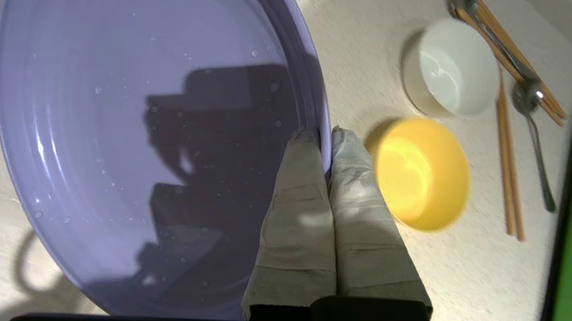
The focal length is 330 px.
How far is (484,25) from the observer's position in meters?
0.465

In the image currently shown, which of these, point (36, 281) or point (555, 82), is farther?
point (555, 82)

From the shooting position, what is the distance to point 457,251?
1.363 feet

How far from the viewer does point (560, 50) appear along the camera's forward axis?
1.699 feet

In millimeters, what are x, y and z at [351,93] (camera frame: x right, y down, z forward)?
(79, -81, 393)

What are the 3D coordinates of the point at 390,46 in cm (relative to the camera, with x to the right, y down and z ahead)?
(13.5, -14.8, 41.9)

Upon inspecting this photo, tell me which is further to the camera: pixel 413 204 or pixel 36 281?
pixel 413 204

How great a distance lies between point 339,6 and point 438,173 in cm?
24.5

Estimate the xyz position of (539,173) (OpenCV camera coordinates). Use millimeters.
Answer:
(376, 19, 472)

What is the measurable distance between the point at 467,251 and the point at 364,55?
0.287 m

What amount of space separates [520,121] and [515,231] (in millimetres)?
163

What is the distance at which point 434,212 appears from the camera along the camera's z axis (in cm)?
39.0

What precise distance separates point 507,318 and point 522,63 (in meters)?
0.366

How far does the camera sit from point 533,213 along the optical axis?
0.457 metres

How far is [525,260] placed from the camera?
44.0cm

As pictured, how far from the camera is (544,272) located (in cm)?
44.8

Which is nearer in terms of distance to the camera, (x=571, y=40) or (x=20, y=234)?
(x=20, y=234)

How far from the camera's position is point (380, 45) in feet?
1.362

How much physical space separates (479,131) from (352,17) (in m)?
0.239

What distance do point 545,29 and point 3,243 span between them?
0.751m

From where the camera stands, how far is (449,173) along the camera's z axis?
0.398 meters
